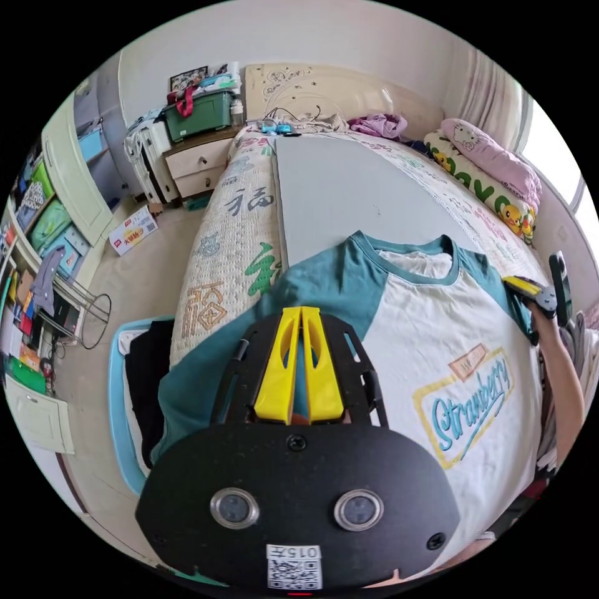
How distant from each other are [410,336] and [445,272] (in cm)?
14.3

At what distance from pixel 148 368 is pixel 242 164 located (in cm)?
65.4

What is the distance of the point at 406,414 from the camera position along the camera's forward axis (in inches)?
5.21

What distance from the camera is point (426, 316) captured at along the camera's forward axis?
0.600 ft

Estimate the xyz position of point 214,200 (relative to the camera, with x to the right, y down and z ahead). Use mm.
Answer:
(-213, -256, 357)

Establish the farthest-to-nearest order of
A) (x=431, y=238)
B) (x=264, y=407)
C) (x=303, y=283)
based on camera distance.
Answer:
(x=431, y=238) > (x=303, y=283) > (x=264, y=407)

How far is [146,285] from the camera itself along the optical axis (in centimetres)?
75.2

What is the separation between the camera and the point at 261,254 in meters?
0.248

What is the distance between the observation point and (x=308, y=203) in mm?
292

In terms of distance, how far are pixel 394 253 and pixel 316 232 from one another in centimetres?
11.9

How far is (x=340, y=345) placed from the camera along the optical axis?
0.089 meters

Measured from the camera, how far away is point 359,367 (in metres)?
0.076

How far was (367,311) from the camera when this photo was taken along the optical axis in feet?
0.601

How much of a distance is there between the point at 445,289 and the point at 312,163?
0.476 meters

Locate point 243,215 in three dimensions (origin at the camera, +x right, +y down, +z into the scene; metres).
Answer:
(-0.111, -0.172, 0.303)

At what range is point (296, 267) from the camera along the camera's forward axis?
21.1cm

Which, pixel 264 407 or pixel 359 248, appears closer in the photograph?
pixel 264 407

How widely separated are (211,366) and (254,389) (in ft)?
0.411

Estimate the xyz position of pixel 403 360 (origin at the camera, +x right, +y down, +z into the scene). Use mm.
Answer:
(106, 58, 159)

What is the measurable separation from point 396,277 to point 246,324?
19.5cm

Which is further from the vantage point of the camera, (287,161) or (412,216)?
(287,161)

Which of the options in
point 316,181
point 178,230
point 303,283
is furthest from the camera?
point 178,230

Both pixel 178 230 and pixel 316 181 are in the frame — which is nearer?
pixel 316 181
